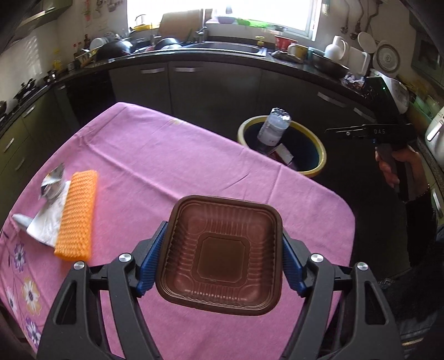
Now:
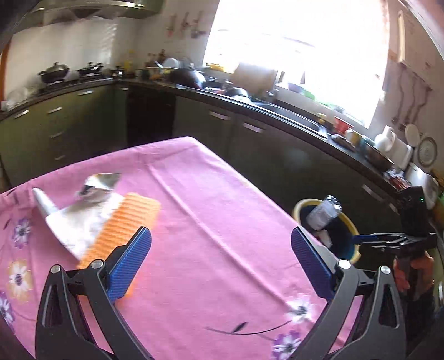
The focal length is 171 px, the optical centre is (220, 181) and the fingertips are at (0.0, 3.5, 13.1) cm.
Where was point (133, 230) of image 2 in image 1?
[80, 202]
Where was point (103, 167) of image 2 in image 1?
[53, 166]
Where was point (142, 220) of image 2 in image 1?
[84, 190]
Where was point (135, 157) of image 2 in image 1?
[76, 143]
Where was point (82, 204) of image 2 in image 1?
[47, 204]
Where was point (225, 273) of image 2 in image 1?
[161, 208]
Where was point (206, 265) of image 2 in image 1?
[144, 207]
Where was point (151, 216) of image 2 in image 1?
[92, 184]
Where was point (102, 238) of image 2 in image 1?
[63, 220]
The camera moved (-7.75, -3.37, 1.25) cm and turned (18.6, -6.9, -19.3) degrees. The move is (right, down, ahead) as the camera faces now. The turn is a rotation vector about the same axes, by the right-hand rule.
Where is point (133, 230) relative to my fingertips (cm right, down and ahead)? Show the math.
Match in image 1: (80, 202)
Lens distortion: too large to triangulate
Estimated depth ~ 17.7 cm
Right of the camera ~ -10.3 cm
Down from the camera ~ 5.8 cm
Offset = (right, down, depth) - fingertips = (-10.3, 5.8, 17.7) - (0.0, 3.5, 13.1) = (-10.3, 2.3, 4.6) cm
If I closed now, would that point be between the fingertips? no
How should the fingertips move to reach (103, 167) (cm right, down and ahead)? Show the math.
Match in image 1: (53, 166)
Lens distortion: too large to triangulate
Estimated depth ~ 26.9 cm
Right of the camera ~ -22.3 cm
Down from the camera ~ -2.6 cm
Offset = (right, down, depth) - fingertips = (-22.3, -2.6, 26.9) - (0.0, 3.5, 13.1) = (-22.3, -6.1, 13.8) cm
If I closed now, would that point be between the fingertips? no
